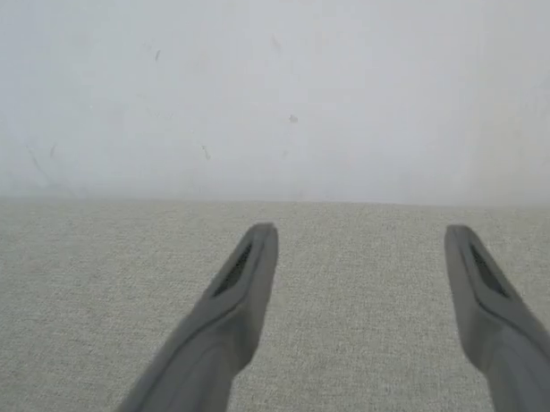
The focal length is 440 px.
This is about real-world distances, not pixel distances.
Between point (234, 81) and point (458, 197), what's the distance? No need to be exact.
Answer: About 31 cm
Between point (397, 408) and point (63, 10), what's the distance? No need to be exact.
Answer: About 55 cm
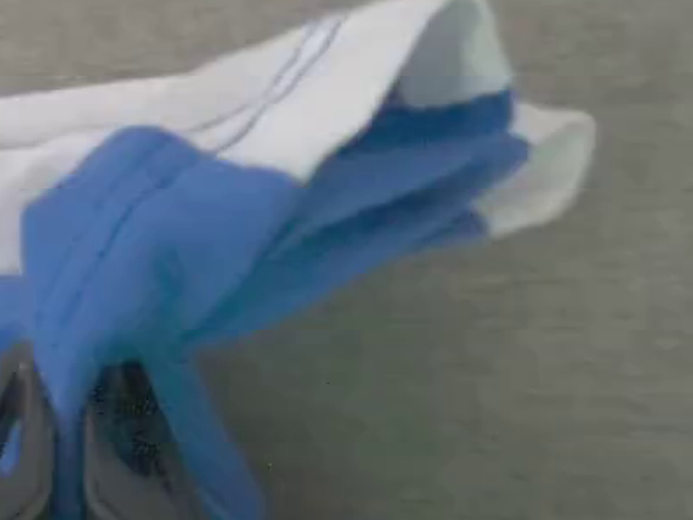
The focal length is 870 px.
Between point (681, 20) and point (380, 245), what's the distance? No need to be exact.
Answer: About 7 cm
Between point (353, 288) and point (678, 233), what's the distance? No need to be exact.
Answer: About 5 cm
